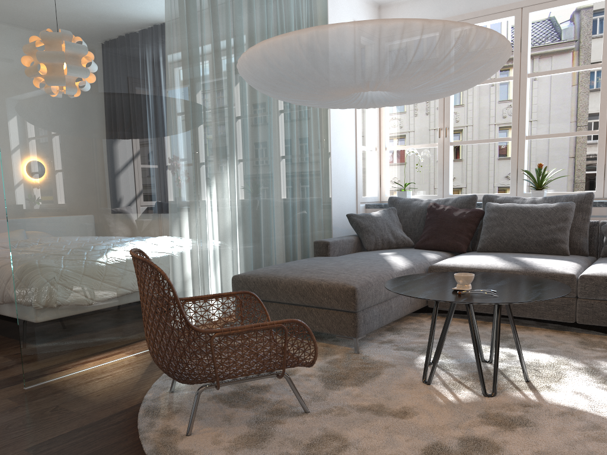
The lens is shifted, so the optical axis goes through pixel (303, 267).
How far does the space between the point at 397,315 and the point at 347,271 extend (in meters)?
0.45

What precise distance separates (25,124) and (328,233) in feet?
9.08

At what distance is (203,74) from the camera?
3455 millimetres

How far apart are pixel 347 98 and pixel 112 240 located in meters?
1.57

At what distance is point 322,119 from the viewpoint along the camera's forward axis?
15.1ft

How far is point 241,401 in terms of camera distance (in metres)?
2.36

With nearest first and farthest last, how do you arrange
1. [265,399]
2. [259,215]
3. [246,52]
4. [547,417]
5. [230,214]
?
[547,417]
[265,399]
[246,52]
[230,214]
[259,215]

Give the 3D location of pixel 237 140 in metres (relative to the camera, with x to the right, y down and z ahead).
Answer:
(-0.47, -0.90, 3.75)

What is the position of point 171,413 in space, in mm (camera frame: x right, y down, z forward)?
(-567, 629, 2252)

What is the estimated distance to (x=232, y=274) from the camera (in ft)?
12.4

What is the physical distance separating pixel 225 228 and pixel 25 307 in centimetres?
146

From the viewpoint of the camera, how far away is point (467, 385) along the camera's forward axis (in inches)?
97.6

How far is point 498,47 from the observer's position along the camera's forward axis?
2.46 m

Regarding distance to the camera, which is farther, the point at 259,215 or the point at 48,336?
the point at 259,215

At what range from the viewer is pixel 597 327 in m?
3.46

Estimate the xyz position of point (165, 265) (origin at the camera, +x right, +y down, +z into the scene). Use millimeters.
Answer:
(-869, -11, 3289)

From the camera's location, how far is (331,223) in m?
4.82

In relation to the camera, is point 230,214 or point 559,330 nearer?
point 559,330

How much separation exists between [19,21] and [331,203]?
288 centimetres

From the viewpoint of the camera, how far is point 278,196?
13.7ft

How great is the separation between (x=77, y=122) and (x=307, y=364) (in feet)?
5.83

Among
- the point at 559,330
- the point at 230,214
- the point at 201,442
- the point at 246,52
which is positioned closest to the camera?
the point at 201,442

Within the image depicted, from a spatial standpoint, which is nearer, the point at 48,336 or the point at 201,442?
the point at 201,442
